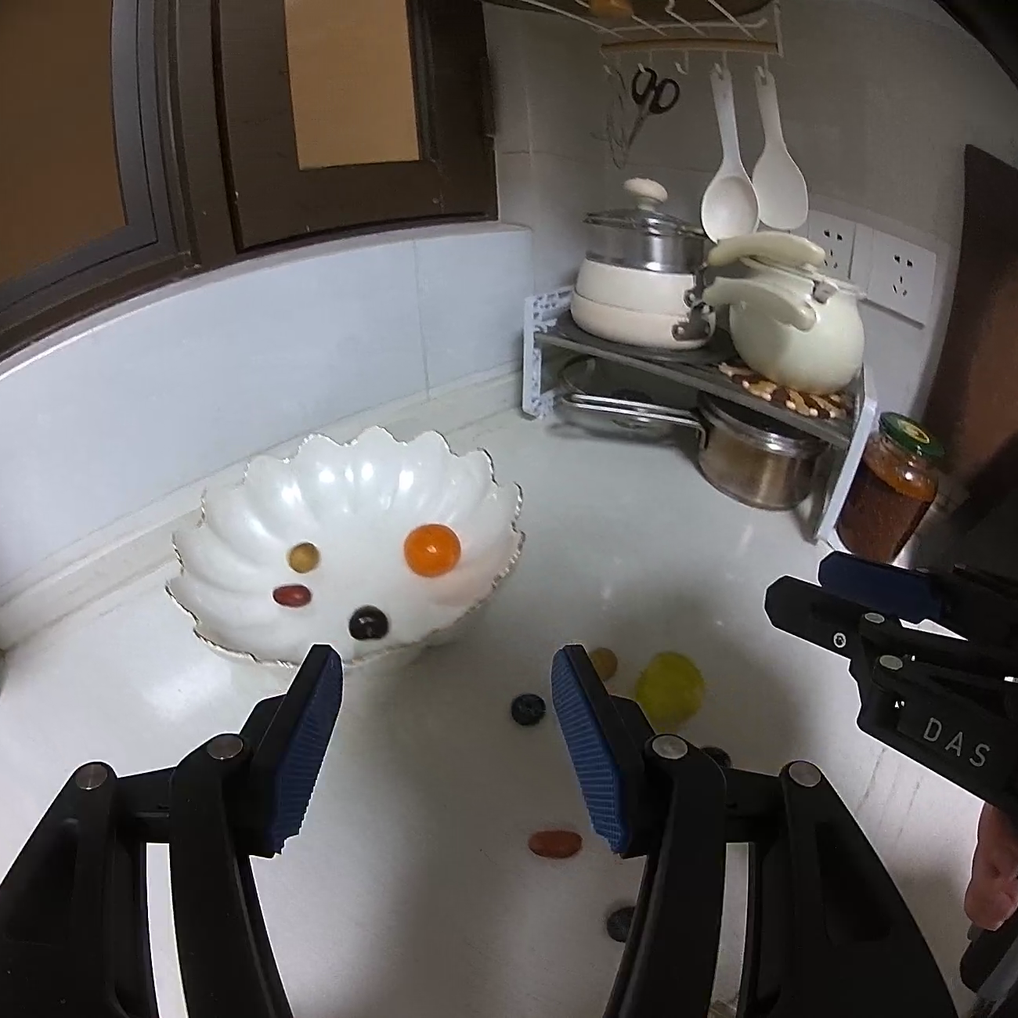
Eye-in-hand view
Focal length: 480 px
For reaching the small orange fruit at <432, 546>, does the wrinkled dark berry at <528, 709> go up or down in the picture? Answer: up
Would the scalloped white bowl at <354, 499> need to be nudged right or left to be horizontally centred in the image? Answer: right
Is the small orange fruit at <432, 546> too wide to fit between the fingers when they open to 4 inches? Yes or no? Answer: no
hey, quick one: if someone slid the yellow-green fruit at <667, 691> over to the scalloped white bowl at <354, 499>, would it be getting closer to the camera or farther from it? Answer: farther
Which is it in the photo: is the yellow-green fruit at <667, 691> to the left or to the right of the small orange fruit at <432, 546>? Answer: right
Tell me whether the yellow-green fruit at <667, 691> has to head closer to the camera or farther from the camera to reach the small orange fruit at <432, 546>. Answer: farther
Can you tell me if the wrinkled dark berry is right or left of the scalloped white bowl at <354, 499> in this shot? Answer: right
